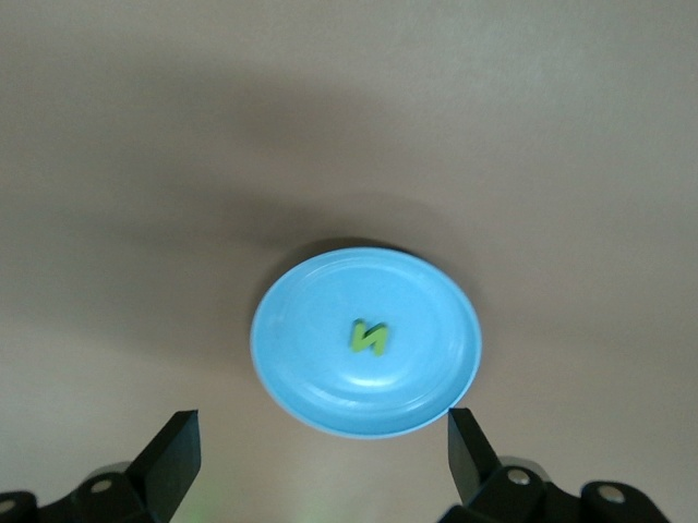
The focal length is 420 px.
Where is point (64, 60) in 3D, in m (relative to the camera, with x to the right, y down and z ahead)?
(-0.210, -0.149, 0.307)

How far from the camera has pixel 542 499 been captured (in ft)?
0.318

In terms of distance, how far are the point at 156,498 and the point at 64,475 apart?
501mm

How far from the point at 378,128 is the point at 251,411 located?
1.000ft

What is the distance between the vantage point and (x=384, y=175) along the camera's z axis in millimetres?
327

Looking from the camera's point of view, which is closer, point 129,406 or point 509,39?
point 509,39

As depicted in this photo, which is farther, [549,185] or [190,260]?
[190,260]

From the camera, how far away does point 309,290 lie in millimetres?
365

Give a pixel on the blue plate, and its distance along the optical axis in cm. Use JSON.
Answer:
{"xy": [311, 349], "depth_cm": 39.0}

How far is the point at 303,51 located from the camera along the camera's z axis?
29.5 centimetres

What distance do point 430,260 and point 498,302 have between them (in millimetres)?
73

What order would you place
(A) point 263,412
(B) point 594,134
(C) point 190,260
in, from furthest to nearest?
(A) point 263,412, (C) point 190,260, (B) point 594,134

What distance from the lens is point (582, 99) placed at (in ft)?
0.974

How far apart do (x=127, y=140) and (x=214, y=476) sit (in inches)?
14.57

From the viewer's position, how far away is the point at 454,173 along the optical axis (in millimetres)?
324

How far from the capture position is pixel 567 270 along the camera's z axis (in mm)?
350

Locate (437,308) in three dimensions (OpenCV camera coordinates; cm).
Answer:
(7.5, 3.9, 36.4)

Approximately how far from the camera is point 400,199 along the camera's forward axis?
0.334 m
